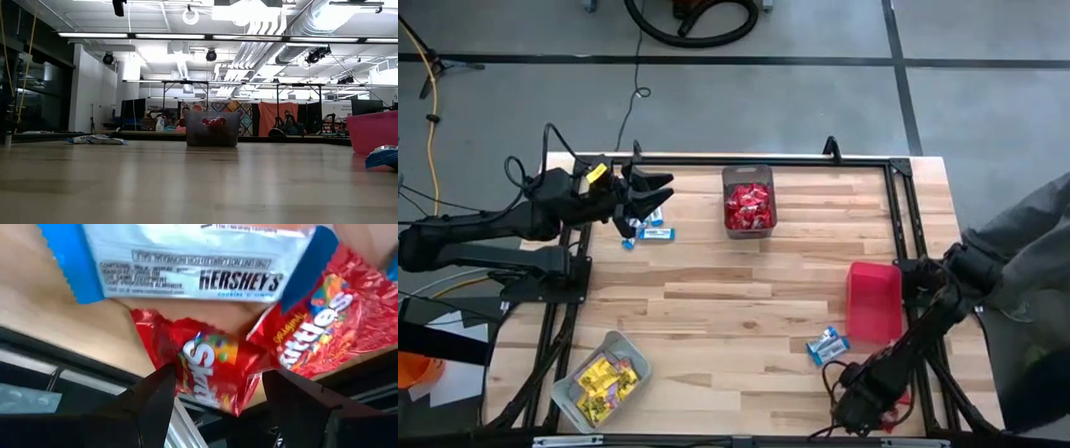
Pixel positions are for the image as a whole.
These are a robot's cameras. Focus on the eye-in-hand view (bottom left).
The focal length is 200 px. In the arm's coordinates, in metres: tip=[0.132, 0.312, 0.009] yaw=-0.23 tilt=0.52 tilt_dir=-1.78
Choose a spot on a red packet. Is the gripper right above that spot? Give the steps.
Red packet: at (211, 370)
Spot straight below the gripper: (222, 369)
Offset right in the picture ~ -0.007 m
Offset up in the picture ~ 0.014 m
Picture right, in the arm's axes = (cos(yaw), sin(yaw)) = (cos(-0.23), sin(-0.23)) = (0.974, -0.228)
Picture up, in the arm's axes = (-sin(yaw), cos(yaw)) = (0.228, 0.974)
Move = offset right * picture right + offset up * picture up = -0.007 * (0.974, -0.228) + 0.014 * (0.228, 0.974) = (-0.004, 0.015) m
New position = tip + move = (0.132, 0.312) + (-0.004, 0.015) = (0.128, 0.327) m
Length of the move = sqrt((-0.004)**2 + 0.015**2) = 0.016 m
Lined up (within 0.02 m)? 0.016 < 0.02, so yes
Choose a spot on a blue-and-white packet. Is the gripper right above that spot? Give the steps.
Blue-and-white packet: at (199, 267)
Spot straight below the gripper: (222, 369)
Offset right in the picture ~ -0.012 m
Offset up in the picture ~ 0.058 m
Picture right, in the arm's axes = (cos(yaw), sin(yaw)) = (cos(-0.23), sin(-0.23)) = (0.974, -0.228)
Picture up, in the arm's axes = (-sin(yaw), cos(yaw)) = (0.228, 0.974)
Move = offset right * picture right + offset up * picture up = -0.012 * (0.974, -0.228) + 0.058 * (0.228, 0.974) = (0.002, 0.059) m
New position = tip + move = (0.132, 0.312) + (0.002, 0.059) = (0.134, 0.371) m
Length of the move = sqrt(0.002**2 + 0.059**2) = 0.059 m
Lined up (within 0.02 m)? 0.059 >= 0.02, so no
